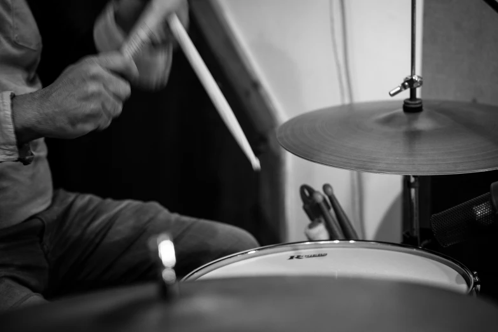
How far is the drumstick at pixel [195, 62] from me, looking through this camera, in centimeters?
101.8

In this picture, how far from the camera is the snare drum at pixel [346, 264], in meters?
1.007

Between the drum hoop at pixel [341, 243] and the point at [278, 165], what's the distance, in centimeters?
39.9

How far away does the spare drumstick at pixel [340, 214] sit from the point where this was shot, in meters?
1.307

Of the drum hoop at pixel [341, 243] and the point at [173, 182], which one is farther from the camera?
point at [173, 182]

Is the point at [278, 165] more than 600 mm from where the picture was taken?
yes

